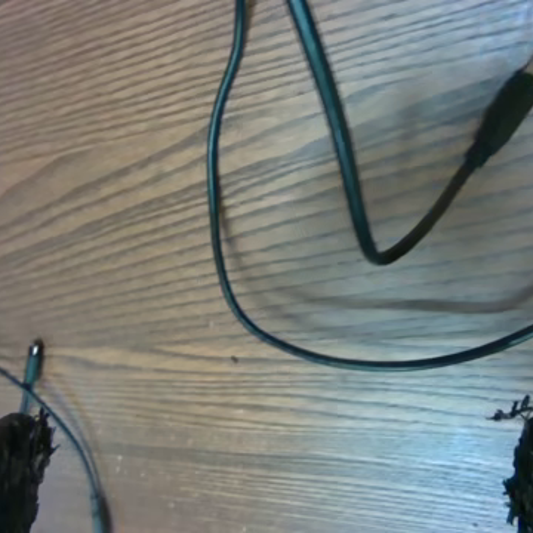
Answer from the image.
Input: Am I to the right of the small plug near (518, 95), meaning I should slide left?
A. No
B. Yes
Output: A. No
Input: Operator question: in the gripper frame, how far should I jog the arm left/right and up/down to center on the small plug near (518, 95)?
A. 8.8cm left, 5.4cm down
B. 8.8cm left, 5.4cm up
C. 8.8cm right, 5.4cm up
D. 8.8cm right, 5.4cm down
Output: C. 8.8cm right, 5.4cm up
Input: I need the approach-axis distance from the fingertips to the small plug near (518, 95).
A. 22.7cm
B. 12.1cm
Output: B. 12.1cm
